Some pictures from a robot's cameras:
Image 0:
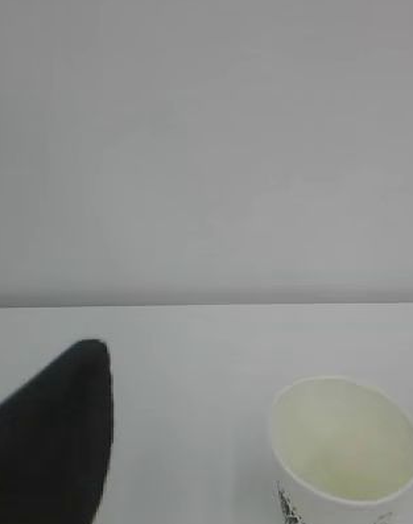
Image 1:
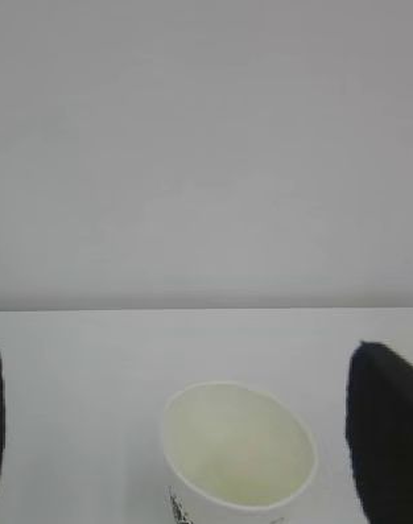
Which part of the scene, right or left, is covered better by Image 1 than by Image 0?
right

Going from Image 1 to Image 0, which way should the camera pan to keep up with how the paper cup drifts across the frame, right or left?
right

